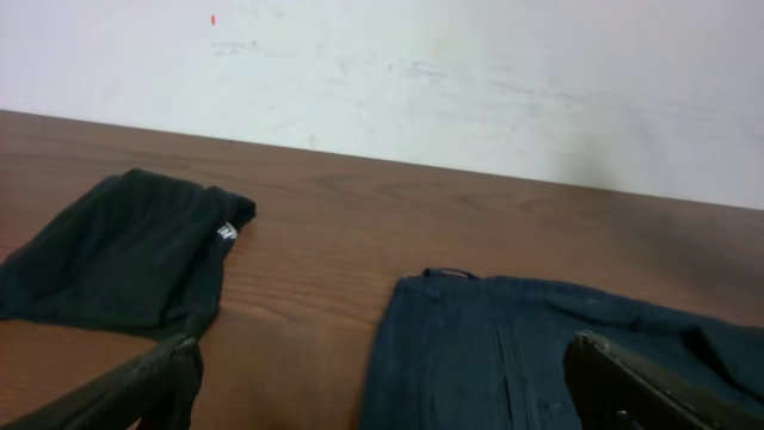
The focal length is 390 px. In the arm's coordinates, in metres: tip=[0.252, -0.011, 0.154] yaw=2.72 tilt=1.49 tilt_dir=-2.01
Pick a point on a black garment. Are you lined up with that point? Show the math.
Black garment: pixel (117, 269)
Going straight down, the gripper lands: below the picture
Gap right in the picture ≈ -0.185 m
Gap up in the picture ≈ 0.172 m
Picture right, in the arm's axes = (cos(yaw), sin(yaw)) = (cos(2.72), sin(2.72)) = (-0.912, 0.409)
Picture up, in the arm's axes = (-sin(yaw), cos(yaw)) = (-0.409, -0.912)
Move = gap right × picture right + gap up × picture up = -0.185 × (-0.912, 0.409) + 0.172 × (-0.409, -0.912) = (0.098, -0.233) m
New position = tip + move = (0.252, -0.011) + (0.098, -0.233) = (0.350, -0.244) m
Length of the move = √(0.098² + (-0.233)²) = 0.253 m
Lined up (within 0.02 m)? 0.253 ≥ 0.02, so no
